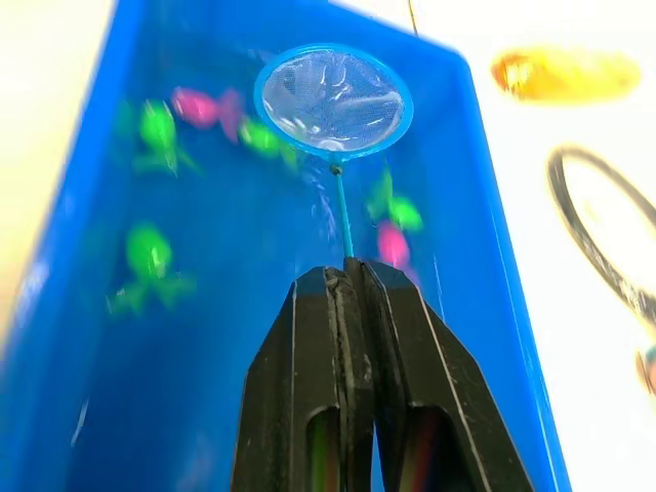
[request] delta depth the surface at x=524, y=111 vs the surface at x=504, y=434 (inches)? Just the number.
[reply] 13.2
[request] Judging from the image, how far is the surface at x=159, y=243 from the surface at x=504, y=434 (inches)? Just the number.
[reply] 6.1
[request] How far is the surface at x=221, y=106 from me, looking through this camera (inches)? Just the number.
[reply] 8.6
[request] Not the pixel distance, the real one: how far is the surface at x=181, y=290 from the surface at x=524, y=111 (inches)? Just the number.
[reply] 14.5
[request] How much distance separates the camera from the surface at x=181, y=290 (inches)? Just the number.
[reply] 6.6
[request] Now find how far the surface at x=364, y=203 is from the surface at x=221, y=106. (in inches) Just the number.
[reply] 3.8
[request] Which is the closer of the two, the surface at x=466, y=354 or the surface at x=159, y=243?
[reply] surface at x=466, y=354
